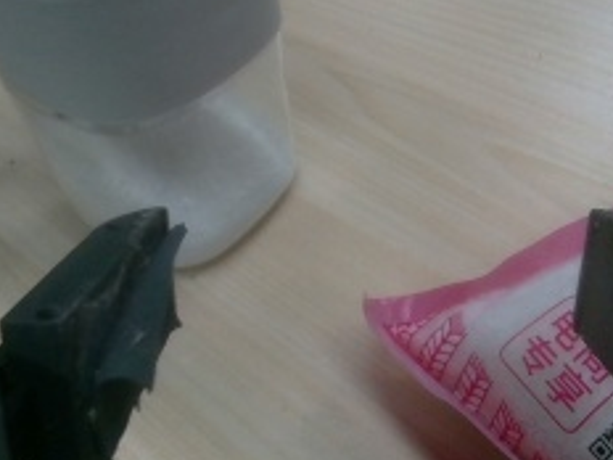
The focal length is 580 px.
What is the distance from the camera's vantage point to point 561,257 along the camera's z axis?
144 mm

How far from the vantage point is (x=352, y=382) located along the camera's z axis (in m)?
0.172

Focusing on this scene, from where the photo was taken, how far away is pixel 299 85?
26.7cm

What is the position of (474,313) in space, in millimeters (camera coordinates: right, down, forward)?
(42, 21, 145)

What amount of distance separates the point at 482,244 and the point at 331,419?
0.080 m

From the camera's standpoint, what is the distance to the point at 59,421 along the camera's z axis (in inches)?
2.70

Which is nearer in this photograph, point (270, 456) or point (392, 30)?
point (270, 456)

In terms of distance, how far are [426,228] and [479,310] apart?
6.5 centimetres

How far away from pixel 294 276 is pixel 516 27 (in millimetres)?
185

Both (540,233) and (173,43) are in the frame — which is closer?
(173,43)

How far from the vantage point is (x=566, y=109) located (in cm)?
24.1

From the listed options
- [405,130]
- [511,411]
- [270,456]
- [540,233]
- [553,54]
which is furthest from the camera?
[553,54]

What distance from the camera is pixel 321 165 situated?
0.232 m

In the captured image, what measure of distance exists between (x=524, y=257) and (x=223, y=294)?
0.318 ft

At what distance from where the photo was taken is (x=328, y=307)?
188 millimetres

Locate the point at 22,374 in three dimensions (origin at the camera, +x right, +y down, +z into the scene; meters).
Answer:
(-0.033, 0.016, 0.067)

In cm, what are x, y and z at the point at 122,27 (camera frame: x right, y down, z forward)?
(-4.2, -4.6, 12.9)

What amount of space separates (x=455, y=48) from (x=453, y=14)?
3.4cm

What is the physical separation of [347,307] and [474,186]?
0.236 feet

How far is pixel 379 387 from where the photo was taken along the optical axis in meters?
0.170

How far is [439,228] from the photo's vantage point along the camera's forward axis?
205 millimetres

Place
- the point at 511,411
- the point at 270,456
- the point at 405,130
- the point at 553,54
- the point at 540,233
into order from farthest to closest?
1. the point at 553,54
2. the point at 405,130
3. the point at 540,233
4. the point at 270,456
5. the point at 511,411

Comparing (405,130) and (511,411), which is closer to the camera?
(511,411)
